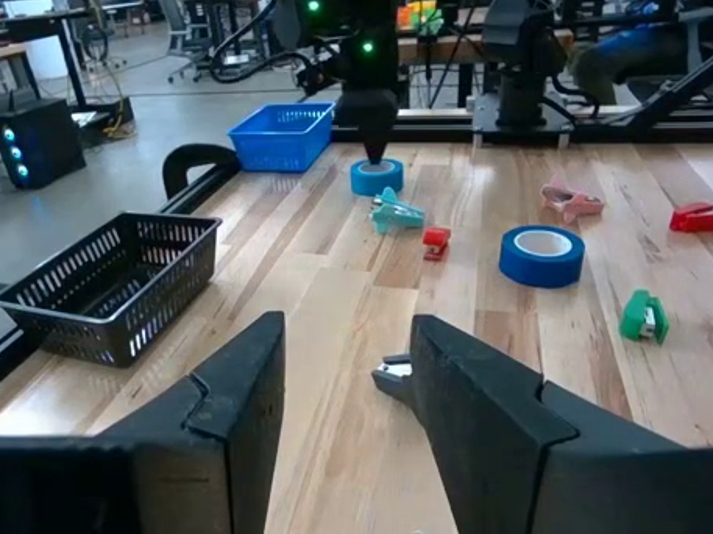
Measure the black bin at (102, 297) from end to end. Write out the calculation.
Actual size ≈ 16.5 cm
Opposite edges: (41, 344), (219, 223)
Size in pixels = √((219 − 41)² + (344 − 223)²) = 215 px
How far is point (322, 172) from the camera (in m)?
0.664
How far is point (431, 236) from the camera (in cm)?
45.2
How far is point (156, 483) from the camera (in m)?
0.040
